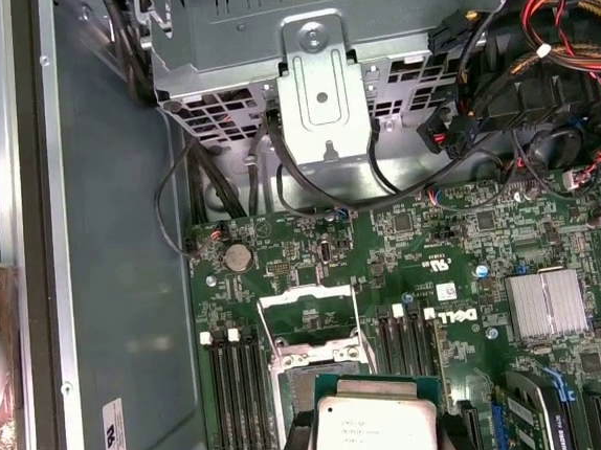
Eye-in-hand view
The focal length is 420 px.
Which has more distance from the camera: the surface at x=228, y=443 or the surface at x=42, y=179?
the surface at x=228, y=443

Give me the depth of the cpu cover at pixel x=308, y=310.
0.299 metres

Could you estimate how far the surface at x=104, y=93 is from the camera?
0.235 metres

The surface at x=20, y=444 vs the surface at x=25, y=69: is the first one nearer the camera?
nope

